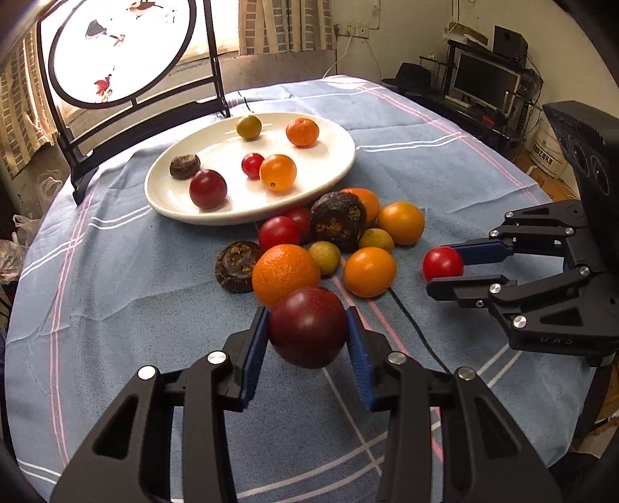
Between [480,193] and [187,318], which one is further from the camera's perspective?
[480,193]

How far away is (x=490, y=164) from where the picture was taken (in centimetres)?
28.5

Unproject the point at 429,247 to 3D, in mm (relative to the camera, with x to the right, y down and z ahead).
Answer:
(113, -7, 196)

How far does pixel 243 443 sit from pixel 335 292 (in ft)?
0.405

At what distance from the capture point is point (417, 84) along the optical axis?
90.4cm

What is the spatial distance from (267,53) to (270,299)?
101.5 centimetres

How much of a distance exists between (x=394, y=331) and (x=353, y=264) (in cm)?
5.6

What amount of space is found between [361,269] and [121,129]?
1242 millimetres

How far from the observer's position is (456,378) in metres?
0.061

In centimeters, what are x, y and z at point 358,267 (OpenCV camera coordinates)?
(3.5, 0.8, 15.4)

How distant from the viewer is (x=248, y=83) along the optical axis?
2.952 ft

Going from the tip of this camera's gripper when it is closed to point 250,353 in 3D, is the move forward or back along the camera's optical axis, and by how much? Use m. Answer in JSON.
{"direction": "back", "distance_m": 0.049}

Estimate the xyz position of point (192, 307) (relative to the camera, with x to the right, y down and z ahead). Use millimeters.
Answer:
(-88, 41, 165)

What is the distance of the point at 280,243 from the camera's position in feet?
0.544

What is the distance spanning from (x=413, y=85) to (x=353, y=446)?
54.93 inches

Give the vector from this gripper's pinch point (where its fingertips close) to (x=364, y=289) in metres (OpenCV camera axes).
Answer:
(0.039, -0.011, 0.024)

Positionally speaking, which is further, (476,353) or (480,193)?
(480,193)

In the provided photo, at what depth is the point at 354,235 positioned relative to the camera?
0.572ft

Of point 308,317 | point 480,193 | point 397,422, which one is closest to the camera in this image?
point 397,422

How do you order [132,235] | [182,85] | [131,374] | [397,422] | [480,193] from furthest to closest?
[182,85] → [480,193] → [132,235] → [131,374] → [397,422]

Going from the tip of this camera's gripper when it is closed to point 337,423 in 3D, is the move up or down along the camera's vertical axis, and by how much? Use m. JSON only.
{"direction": "down", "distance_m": 0.064}

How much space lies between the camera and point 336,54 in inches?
34.73

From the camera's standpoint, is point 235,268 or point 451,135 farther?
point 451,135

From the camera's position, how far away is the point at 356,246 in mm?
189

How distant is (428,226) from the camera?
20.7 cm

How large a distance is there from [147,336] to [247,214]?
126 millimetres

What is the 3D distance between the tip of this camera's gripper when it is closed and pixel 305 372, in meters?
0.039
